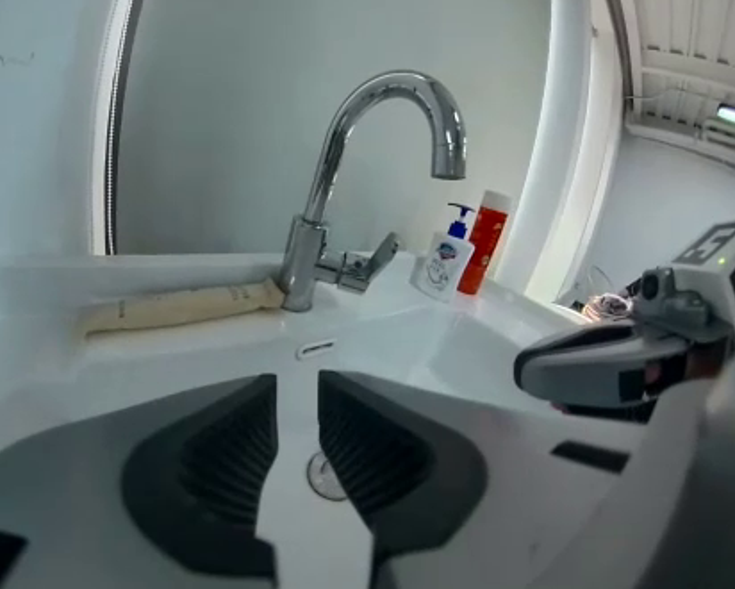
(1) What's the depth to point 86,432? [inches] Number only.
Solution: 1.8
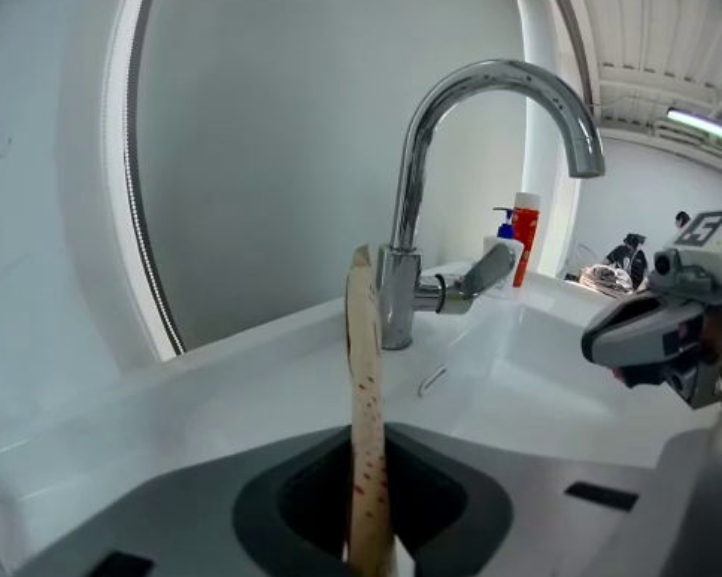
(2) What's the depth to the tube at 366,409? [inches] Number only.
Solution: 3.4
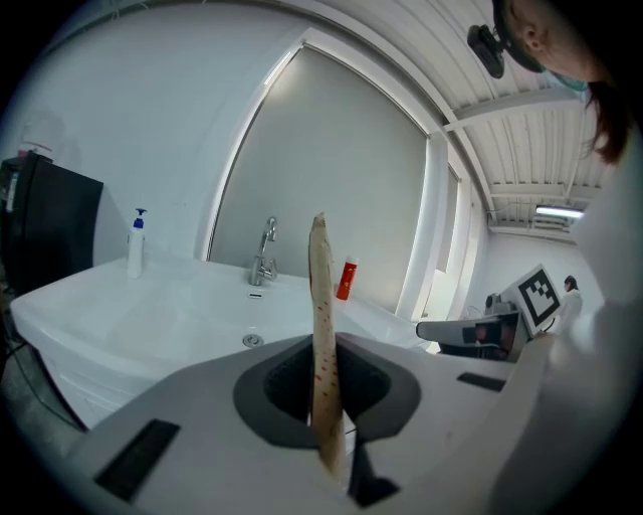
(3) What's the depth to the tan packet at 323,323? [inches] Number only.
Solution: 3.6
